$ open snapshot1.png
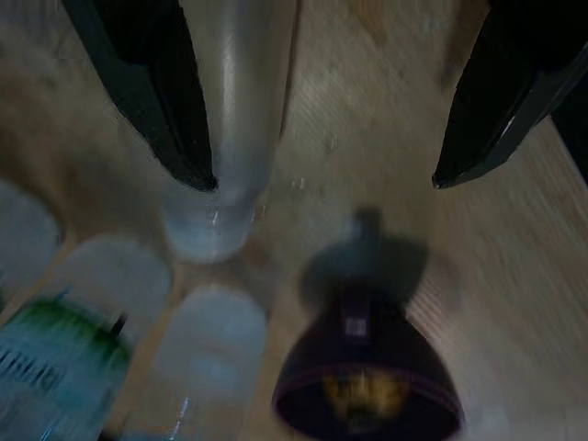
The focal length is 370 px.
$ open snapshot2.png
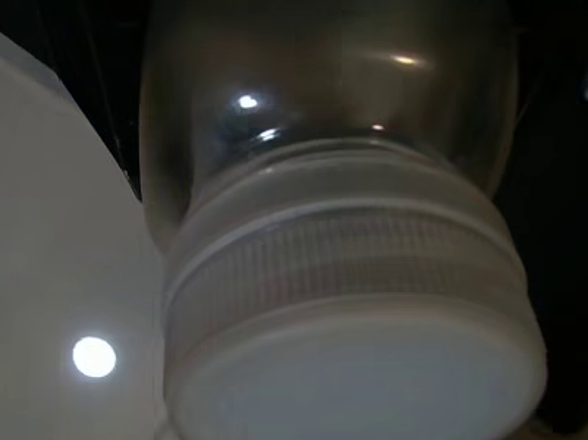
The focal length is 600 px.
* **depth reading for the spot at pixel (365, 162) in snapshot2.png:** 63 millimetres
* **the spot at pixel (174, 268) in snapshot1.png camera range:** 251 millimetres
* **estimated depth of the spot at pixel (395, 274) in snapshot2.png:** 58 millimetres
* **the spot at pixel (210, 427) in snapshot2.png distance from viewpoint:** 66 millimetres
